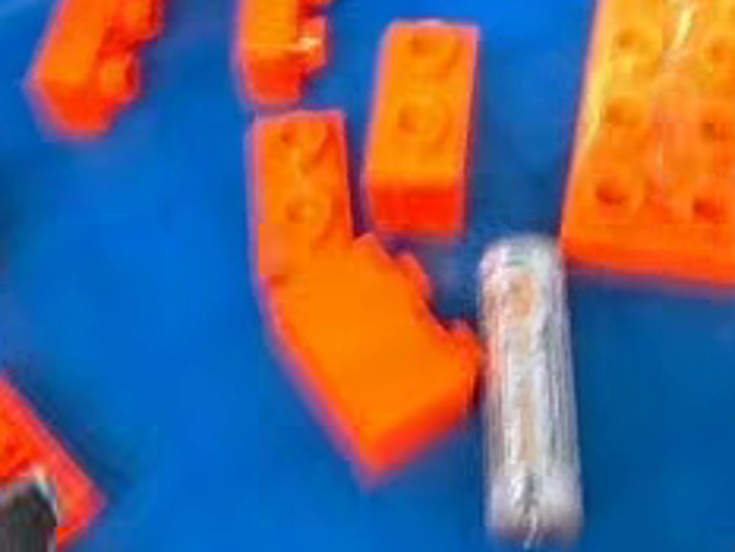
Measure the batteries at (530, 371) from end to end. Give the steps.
Physical size ≈ 5.0 cm
Edge pixels: (528, 234), (534, 543)
Apparent size = sqrt((534 - 528)^2 + (543 - 234)^2) = 309 px
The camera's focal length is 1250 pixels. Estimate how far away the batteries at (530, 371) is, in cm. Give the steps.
Distance from the camera = focal length * physical size / apparent size = 1250 * 5.0 / 309 = 20.2 cm
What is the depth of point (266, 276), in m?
0.204
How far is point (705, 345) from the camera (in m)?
0.204
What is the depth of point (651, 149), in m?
0.204
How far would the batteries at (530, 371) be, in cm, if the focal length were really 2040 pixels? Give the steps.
Distance from the camera = focal length * physical size / apparent size = 2040 * 5.0 / 309 = 33.0 cm
